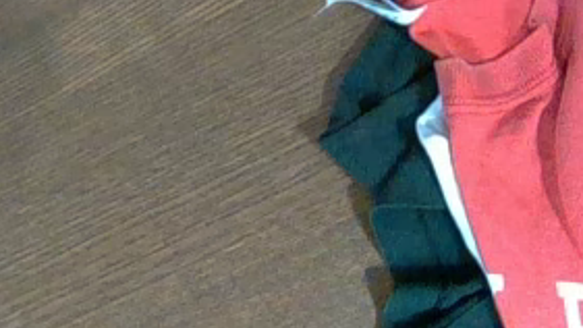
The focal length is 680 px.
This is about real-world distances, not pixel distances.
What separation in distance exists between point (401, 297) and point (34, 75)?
0.687 feet

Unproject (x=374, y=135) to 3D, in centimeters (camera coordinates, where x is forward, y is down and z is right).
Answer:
(31.1, -1.2, 3.6)

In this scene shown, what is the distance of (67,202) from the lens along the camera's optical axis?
32.2 centimetres

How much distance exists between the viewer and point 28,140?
32.8 centimetres

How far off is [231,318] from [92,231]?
3.16 inches

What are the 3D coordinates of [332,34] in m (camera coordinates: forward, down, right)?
(0.330, -0.060, 0.018)

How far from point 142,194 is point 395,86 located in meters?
0.127

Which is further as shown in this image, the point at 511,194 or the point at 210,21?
the point at 210,21

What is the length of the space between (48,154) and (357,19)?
0.163m

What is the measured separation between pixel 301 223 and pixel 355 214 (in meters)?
0.025

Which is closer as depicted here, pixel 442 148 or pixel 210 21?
pixel 442 148

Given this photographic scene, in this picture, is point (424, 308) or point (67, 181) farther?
point (67, 181)

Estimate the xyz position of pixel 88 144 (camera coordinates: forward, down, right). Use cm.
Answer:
(32.7, -1.0, -10.1)

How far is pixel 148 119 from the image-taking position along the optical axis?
327mm

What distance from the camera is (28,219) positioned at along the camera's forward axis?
322 mm

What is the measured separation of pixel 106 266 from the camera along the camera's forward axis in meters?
0.316

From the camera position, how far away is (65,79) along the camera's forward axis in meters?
0.332

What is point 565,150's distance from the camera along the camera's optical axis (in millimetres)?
292

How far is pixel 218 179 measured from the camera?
32.1cm

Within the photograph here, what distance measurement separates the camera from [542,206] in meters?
0.290
